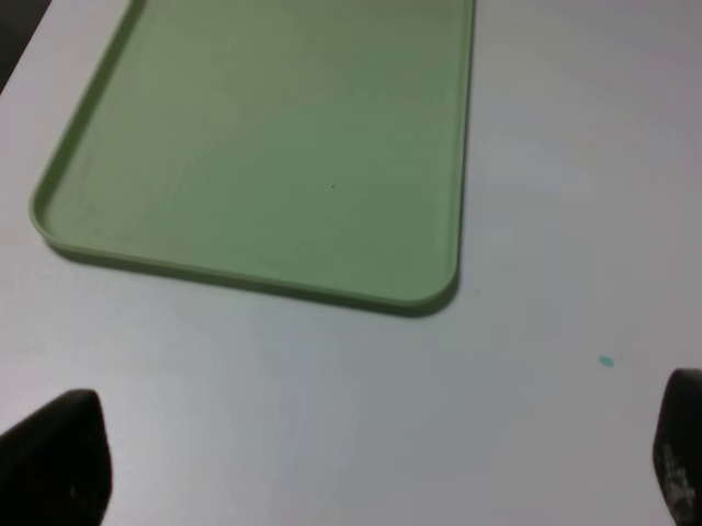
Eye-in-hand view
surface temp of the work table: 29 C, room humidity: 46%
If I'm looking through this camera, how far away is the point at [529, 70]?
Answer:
Approx. 53.7 cm
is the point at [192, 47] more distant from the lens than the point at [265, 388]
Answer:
Yes
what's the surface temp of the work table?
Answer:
29 C
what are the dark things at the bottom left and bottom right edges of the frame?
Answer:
the gripper's fingers
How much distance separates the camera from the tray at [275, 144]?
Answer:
Approx. 46.5 cm
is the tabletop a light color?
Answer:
Yes, it's whitish
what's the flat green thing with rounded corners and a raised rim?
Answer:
It's a green tray.
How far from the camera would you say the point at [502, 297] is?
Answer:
Approx. 41.7 cm
